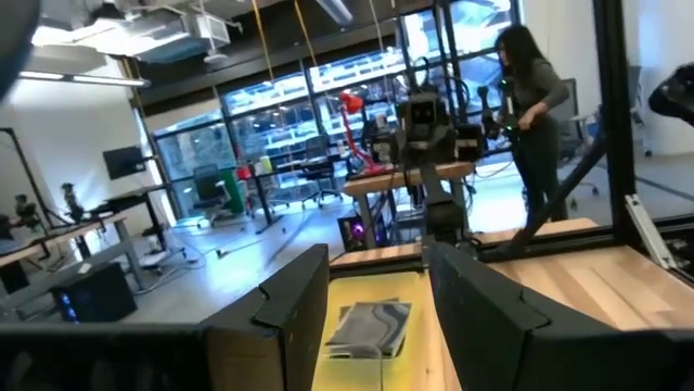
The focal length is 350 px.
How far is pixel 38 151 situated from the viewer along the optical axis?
3.437 m

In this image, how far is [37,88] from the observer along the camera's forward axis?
3579mm

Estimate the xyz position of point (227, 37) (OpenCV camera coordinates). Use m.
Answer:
(-1.620, -2.135, 4.611)

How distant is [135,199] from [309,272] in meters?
4.302

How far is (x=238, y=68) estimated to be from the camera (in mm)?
4712

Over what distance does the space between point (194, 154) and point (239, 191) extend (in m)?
0.848

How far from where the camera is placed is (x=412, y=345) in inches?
22.97

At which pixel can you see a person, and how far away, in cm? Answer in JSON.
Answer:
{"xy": [538, 98], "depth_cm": 212.0}

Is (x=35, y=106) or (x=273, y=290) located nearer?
(x=273, y=290)

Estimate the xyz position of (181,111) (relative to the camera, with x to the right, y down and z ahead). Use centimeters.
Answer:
(-238.5, -124.6, 495.5)

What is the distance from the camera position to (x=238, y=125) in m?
4.842

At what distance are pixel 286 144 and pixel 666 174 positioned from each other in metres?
4.053

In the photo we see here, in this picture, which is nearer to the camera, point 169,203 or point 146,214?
point 146,214

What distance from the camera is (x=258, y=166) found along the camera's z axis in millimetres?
4574

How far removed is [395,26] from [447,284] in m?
4.631

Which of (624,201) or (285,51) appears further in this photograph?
(285,51)

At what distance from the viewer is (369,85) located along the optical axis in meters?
4.382

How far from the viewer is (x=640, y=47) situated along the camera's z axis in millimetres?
3435
